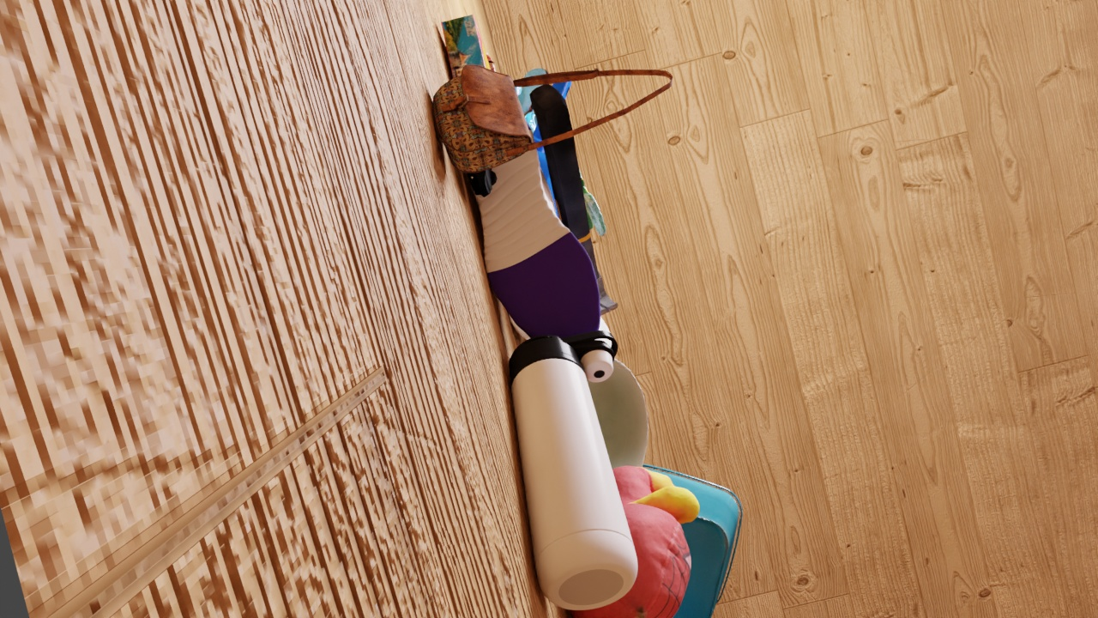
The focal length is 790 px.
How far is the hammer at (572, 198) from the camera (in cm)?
83.4
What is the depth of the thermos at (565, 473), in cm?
60.6
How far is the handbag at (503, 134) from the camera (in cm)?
62.8
